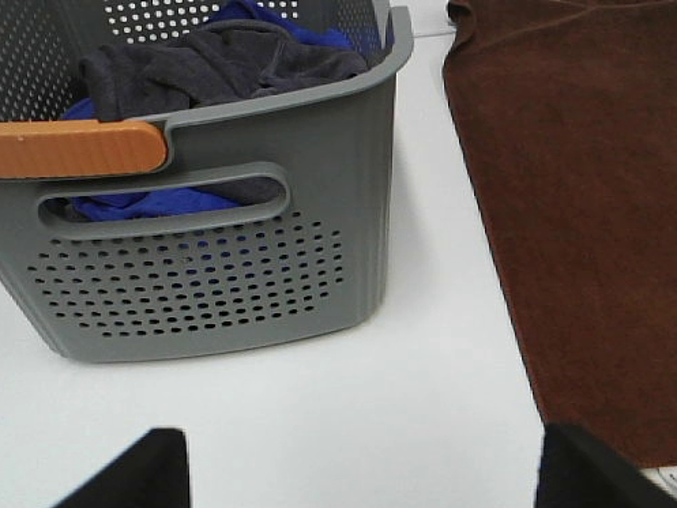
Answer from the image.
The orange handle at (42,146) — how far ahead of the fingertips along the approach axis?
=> Roughly 18.9 cm.
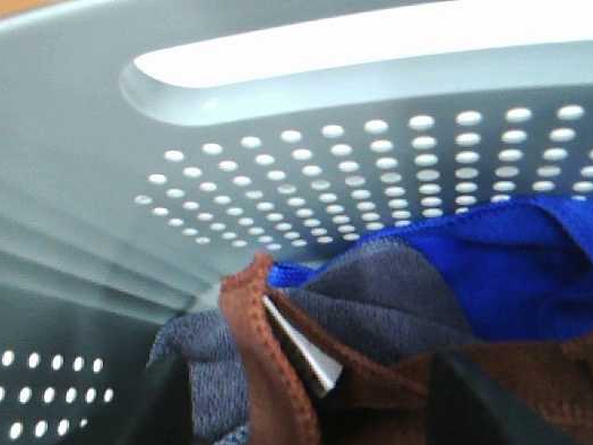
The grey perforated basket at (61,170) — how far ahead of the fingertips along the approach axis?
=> Roughly 4.0 cm.
